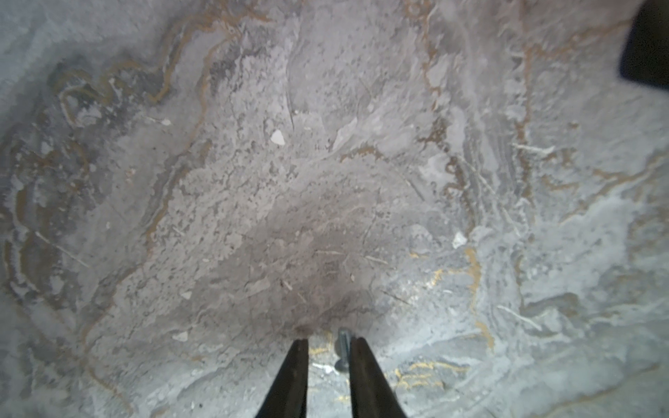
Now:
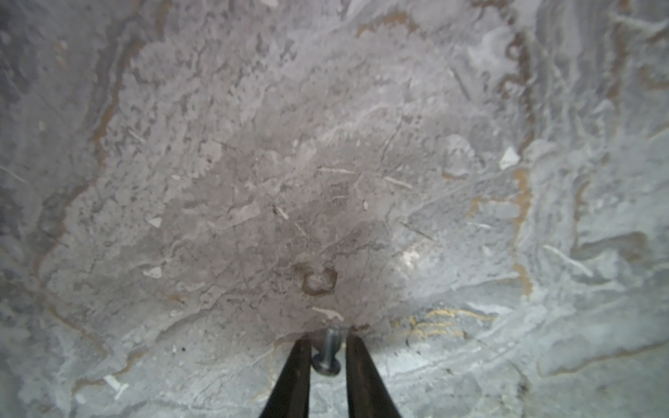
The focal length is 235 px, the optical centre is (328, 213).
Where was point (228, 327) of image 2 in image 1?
[241, 384]
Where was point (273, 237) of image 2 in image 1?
[280, 305]
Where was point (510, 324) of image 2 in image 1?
[481, 374]
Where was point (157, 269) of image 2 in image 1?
[184, 333]
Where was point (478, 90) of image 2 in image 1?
[429, 194]
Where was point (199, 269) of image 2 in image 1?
[219, 332]
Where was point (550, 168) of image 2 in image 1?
[491, 246]
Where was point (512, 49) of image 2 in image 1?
[450, 167]
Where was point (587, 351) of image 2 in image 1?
[552, 397]
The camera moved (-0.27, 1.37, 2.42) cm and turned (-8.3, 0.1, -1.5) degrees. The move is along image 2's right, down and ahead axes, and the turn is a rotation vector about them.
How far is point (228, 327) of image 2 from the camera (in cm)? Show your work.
In image 1: (241, 384)
Lens distortion: small, but non-square pixels can throw off triangulation
Depth by eye ≈ 9.1 cm
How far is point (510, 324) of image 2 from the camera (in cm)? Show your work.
In image 1: (481, 374)
Lens distortion: small, but non-square pixels can throw off triangulation
Depth by eye ≈ 8.9 cm
